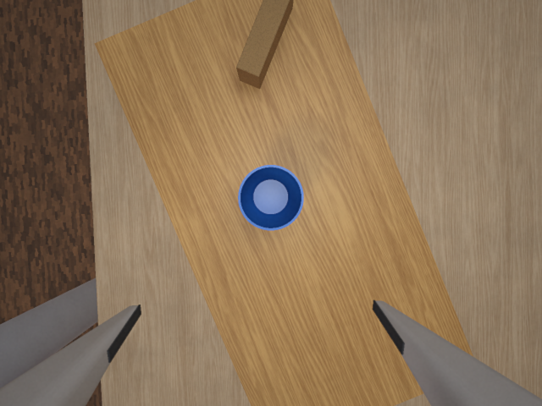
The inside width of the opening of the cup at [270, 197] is 63 millimetres.
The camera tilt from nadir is 2 deg.
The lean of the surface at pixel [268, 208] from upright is 89 deg.
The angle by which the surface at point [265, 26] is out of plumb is 90 deg.
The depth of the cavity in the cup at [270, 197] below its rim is 60 millimetres.
